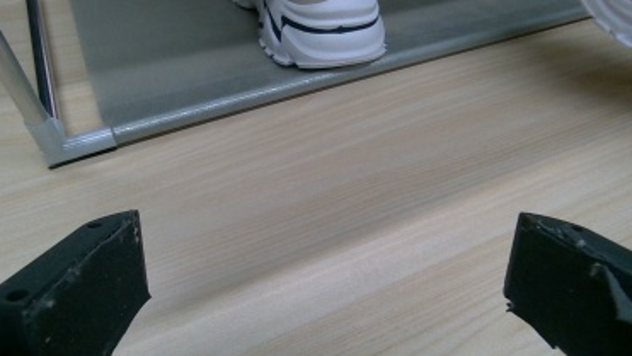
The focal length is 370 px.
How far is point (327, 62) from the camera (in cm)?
23.0
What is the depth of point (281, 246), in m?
0.175
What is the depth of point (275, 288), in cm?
16.2
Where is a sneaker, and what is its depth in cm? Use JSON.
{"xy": [317, 33], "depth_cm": 22.3}
